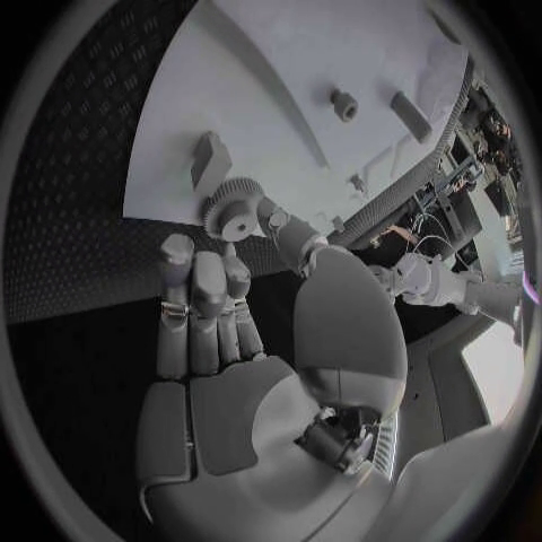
**Question:** Which is at a greater distance from the camera, the small gear at x=234, y=208 or point x=365, y=206?
**Answer:** Looking at the small gear at x=234, y=208 and point x=365, y=206, the one further back is point x=365, y=206.

**Question:** What's the range from the camera to point x=130, y=286 (mm)? No need to be exact.
**Answer:** The distance between the lens and point x=130, y=286 is 150mm.

**Question:** What's the depth to point x=286, y=138 (mm)? No need to be exact.
**Answer:** The z-distance from the camera to point x=286, y=138 is 96mm.

**Question:** What's the z-distance of point x=134, y=277 from the camera (mm)? No need to be exact.
**Answer:** From the lens, point x=134, y=277 is about 143mm away.

**Question:** Distance from point x=134, y=277 to the small gear at x=234, y=208 (mm)? No need to be exact.
**Answer:** The Euclidean distance from the small gear at x=234, y=208 to point x=134, y=277 measures 144mm.

**Question:** Answer this for the image: point x=348, y=215 closer to the camera than point x=237, y=186?
**Answer:** no

**Question:** Work out how far point x=130, y=286 is from point x=286, y=138. [mm] No need to be exact.
**Answer:** The real-world distance between point x=130, y=286 and point x=286, y=138 is approximately 221mm.

